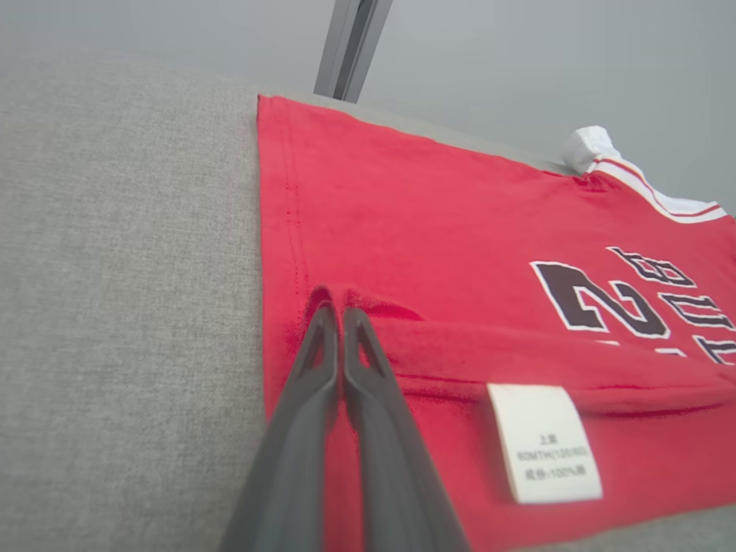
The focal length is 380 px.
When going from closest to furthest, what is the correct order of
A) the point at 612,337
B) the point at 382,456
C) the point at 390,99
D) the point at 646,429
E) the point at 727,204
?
the point at 382,456, the point at 646,429, the point at 612,337, the point at 390,99, the point at 727,204

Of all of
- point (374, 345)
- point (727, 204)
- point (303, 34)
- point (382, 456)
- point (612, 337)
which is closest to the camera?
point (382, 456)

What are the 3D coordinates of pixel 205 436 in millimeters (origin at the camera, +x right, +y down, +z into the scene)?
(-44, 44, 98)

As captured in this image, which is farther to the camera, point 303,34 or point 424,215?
point 303,34

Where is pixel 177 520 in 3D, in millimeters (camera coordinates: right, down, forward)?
(-46, 59, 85)

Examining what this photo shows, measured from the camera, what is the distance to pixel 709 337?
210mm

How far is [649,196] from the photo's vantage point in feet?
0.990

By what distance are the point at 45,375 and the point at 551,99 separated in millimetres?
723

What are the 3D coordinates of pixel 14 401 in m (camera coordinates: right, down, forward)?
(-0.090, 0.032, 0.087)

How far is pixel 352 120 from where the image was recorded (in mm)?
231

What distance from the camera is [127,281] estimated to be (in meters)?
0.120

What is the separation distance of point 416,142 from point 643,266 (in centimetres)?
16.1

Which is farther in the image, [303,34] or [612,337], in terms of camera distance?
[303,34]

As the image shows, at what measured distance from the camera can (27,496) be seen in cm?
7.7

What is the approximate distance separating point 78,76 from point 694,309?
37.3cm

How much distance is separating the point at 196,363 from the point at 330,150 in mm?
141

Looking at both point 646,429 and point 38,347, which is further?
point 646,429

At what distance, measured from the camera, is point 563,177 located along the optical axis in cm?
29.6

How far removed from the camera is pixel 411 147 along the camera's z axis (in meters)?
0.239

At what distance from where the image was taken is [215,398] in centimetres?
10.6

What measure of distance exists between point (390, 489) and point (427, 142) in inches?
8.84

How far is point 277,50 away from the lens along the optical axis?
0.503 m

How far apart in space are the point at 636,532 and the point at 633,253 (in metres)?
0.180
